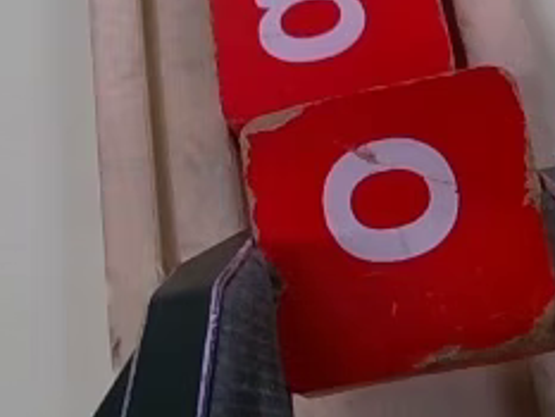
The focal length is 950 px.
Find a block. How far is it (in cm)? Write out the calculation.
Pixel: (394, 196)
Opposite edges: (372, 91), (428, 371)
Apparent span = √((428 − 372)² + (371 − 91)²) = 286 px
Real span ≈ 2.9 cm
Depth = focal length × real span / apparent span = 950 × 2.9 / 286 = 9.6 cm
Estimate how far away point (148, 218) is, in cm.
11.9
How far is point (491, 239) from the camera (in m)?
0.09
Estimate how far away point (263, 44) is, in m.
0.12
